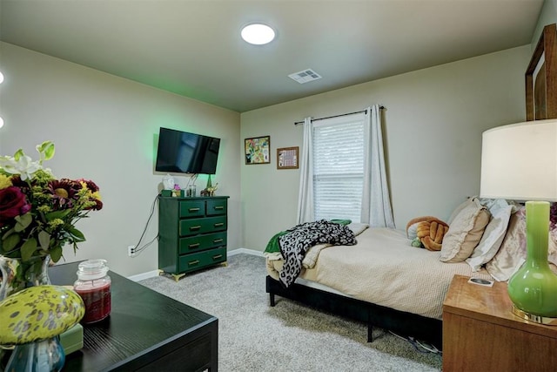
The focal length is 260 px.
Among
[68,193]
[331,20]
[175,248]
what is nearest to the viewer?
[68,193]

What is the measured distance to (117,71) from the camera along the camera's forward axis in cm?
294

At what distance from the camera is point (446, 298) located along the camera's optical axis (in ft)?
4.05

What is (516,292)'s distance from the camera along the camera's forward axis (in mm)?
1045

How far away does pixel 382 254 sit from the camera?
197 centimetres

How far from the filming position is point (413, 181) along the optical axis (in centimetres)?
301

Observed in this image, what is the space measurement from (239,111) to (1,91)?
114 inches

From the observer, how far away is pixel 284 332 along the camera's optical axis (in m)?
2.04

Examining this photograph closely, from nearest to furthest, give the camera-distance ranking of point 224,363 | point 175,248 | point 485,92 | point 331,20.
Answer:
point 224,363
point 331,20
point 485,92
point 175,248

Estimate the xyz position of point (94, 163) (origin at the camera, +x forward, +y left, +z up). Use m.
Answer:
(2.89, 2.03, 0.25)

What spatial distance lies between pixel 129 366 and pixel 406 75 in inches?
137

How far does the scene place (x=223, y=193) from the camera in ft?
14.1

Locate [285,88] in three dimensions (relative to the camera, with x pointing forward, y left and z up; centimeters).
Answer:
(349, -10, 129)

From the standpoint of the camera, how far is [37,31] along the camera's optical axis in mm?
2205

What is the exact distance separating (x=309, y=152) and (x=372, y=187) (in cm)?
102

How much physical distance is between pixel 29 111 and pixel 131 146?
37.3 inches

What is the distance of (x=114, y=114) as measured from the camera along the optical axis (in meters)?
3.06

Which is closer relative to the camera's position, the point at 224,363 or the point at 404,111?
the point at 224,363

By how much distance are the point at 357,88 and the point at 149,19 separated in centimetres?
243

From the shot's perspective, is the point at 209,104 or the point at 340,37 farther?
the point at 209,104

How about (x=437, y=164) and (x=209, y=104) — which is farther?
(x=209, y=104)

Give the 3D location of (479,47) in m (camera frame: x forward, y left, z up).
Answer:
(2.47, -1.90, 1.30)

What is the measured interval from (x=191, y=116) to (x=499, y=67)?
12.0ft
